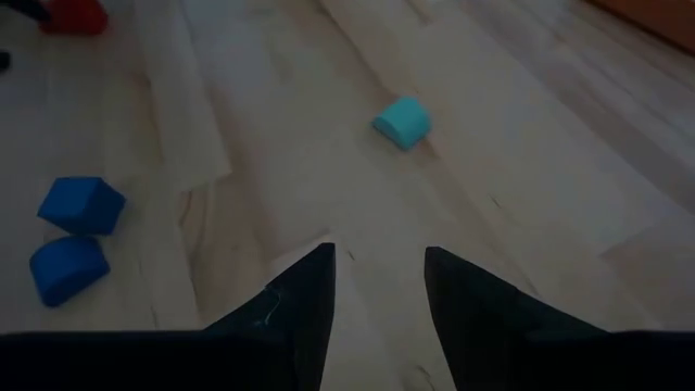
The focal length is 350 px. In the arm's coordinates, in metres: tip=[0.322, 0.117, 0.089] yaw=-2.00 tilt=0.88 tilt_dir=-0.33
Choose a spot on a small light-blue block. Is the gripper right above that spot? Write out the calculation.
Small light-blue block: pixel (402, 123)
Spot straight below the gripper: (393, 323)
Offset right in the image ≈ 0.014 m
Offset up in the image ≈ 0.134 m
Image right, in the arm's axes = (cos(yaw), sin(yaw)) = (cos(-2.00), sin(-2.00)) = (-0.416, -0.909)
Image up, in the arm's axes = (-sin(yaw), cos(yaw)) = (0.909, -0.416)
Move = offset right × image right + offset up × image up = 0.014 × (-0.416, -0.909) + 0.134 × (0.909, -0.416) = (0.116, -0.068) m
Target = tip + move = (0.322, 0.117) + (0.116, -0.068) = (0.438, 0.049) m
Length of the move = √(0.116² + (-0.068)²) = 0.134 m
Lined up (within 0.02 m)? 0.134 ≥ 0.02, so no
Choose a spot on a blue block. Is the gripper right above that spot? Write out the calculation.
Blue block: pixel (83, 204)
Spot straight below the gripper: (393, 323)
Offset right in the image ≈ -0.194 m
Offset up in the image ≈ 0.070 m
Image right, in the arm's axes = (cos(yaw), sin(yaw)) = (cos(-2.00), sin(-2.00)) = (-0.416, -0.909)
Image up, in the arm's axes = (-sin(yaw), cos(yaw)) = (0.909, -0.416)
Move = offset right × image right + offset up × image up = -0.194 × (-0.416, -0.909) + 0.070 × (0.909, -0.416) = (0.144, 0.147) m
Target = tip + move = (0.322, 0.117) + (0.144, 0.147) = (0.466, 0.264) m
Length of the move = √(0.144² + 0.147²) = 0.206 m
Lined up (within 0.02 m)? 0.206 ≥ 0.02, so no
